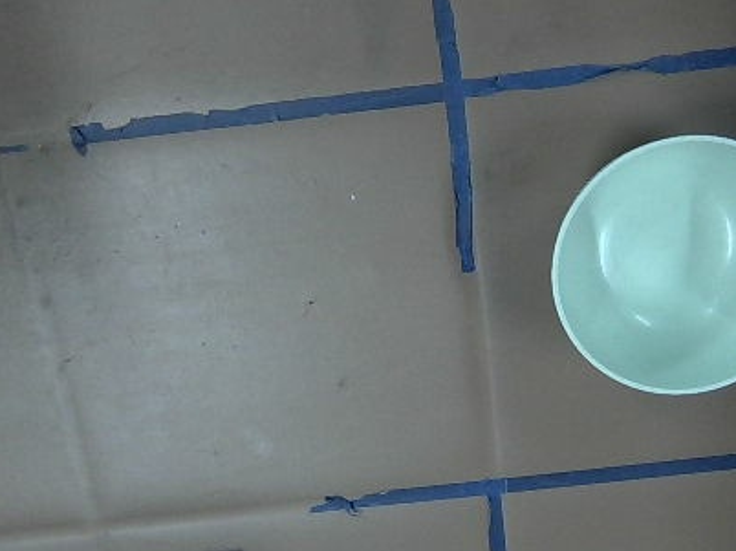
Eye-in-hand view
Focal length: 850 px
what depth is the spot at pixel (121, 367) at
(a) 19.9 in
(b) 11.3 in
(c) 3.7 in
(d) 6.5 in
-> a
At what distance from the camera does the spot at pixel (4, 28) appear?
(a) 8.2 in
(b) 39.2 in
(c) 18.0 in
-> c
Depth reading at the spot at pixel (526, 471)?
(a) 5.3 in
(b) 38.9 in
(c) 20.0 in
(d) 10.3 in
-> c
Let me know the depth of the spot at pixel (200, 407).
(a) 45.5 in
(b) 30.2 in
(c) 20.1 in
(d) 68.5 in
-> c
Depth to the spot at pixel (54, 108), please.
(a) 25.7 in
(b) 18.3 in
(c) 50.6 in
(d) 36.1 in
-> b
